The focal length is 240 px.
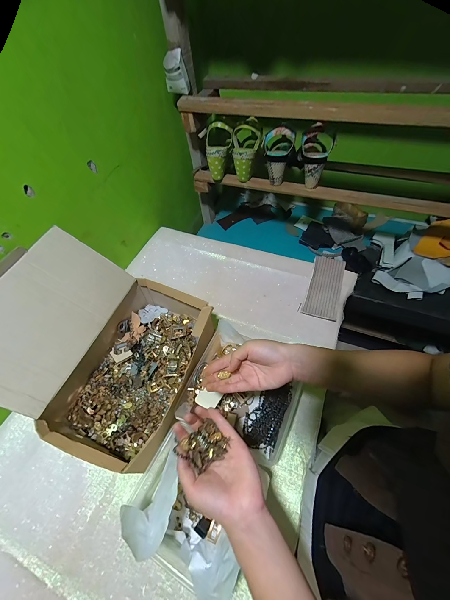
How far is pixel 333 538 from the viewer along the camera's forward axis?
0.890 feet

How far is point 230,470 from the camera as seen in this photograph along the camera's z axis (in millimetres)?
296

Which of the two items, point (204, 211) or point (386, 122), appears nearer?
point (386, 122)

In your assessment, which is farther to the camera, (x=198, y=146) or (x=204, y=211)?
(x=204, y=211)

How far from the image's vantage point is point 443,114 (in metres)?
0.452

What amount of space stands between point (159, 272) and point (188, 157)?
406 millimetres

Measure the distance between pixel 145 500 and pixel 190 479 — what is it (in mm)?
216

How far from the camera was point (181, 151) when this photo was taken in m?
0.778

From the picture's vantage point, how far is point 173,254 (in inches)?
28.85

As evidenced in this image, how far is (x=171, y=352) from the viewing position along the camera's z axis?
0.540 metres

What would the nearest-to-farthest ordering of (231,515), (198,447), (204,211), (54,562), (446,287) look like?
(231,515) → (198,447) → (54,562) → (446,287) → (204,211)

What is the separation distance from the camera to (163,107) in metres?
0.670

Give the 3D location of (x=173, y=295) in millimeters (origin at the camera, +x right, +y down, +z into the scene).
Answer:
(-116, -10, 543)

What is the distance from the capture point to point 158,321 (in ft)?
1.985

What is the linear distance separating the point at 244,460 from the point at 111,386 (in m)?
0.344

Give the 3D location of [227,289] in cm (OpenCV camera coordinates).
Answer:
(0.6, -2.8, 65.9)

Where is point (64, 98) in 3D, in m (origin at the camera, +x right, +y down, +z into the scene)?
(-0.301, -0.377, 0.456)

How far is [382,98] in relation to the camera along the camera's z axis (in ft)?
1.859

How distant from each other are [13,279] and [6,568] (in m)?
0.470

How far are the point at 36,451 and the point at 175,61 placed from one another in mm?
919

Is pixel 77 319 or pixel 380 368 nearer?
pixel 380 368

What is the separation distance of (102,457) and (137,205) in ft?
1.980

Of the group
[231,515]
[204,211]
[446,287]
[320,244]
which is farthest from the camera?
[204,211]
